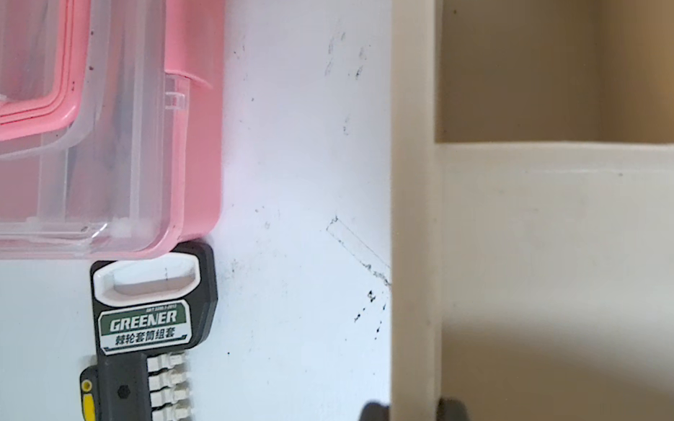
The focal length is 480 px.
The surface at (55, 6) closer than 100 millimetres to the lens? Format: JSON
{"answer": false}

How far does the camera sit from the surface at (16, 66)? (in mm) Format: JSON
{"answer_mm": 293}

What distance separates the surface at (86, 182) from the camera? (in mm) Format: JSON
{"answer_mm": 298}

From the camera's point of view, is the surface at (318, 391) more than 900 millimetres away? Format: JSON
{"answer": false}

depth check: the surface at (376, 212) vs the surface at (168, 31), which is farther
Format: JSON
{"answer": "surface at (376, 212)"}

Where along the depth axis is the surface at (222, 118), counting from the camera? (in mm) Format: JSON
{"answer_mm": 390}

